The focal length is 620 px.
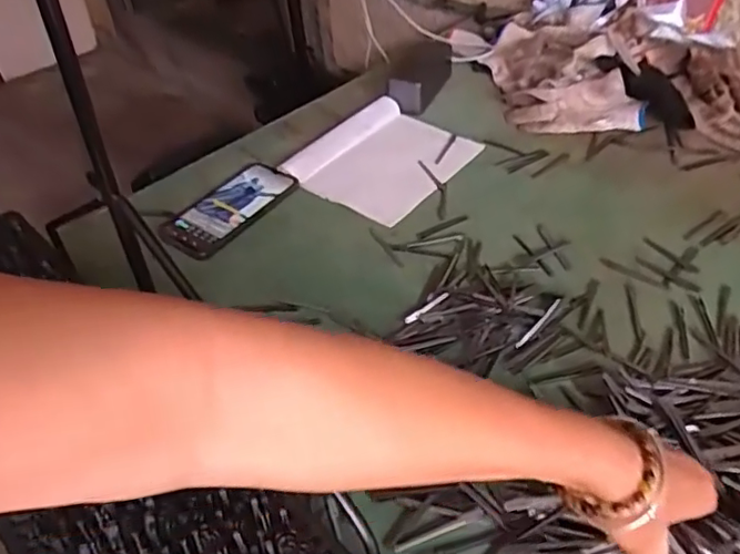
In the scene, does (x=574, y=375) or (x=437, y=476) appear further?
(x=574, y=375)

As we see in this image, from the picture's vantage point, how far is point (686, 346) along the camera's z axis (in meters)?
0.543

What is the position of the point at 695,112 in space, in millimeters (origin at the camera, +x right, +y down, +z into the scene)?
(418, -212, 798)

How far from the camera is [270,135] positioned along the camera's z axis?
837mm

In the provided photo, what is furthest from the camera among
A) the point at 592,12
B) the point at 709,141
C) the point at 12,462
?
the point at 592,12

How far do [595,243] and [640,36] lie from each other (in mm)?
393

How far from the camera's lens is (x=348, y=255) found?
654 millimetres

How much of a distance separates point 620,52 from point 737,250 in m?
0.349

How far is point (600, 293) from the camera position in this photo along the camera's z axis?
0.599 meters

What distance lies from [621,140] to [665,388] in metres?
0.388

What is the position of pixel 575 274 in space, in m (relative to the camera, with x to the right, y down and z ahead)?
(0.203, -0.003, 0.616)

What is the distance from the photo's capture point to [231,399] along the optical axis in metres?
0.229

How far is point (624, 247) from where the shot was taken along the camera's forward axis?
636 millimetres

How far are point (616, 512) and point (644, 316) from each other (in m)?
0.289

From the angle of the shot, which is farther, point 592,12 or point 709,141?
point 592,12

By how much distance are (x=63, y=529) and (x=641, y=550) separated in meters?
0.335

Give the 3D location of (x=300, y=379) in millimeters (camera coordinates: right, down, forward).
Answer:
(-28, 40, 244)

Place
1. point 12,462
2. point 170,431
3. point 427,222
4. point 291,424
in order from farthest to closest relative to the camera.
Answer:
1. point 427,222
2. point 291,424
3. point 170,431
4. point 12,462

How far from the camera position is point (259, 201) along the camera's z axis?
2.368 ft

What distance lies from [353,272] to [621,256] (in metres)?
0.273

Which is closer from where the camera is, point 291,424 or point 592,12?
point 291,424

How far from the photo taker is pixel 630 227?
2.151 ft

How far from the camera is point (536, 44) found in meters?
0.878
